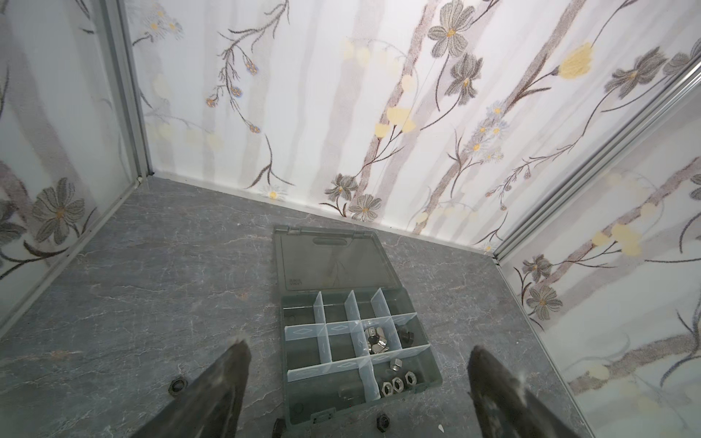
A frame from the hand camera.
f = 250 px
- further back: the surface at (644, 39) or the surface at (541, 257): surface at (541, 257)
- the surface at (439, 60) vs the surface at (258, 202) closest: surface at (439, 60)
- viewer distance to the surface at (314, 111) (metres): 0.591
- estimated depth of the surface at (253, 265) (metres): 0.539
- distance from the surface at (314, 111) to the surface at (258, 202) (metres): 0.275
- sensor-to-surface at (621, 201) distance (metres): 0.679
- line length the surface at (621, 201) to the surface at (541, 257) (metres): 0.262
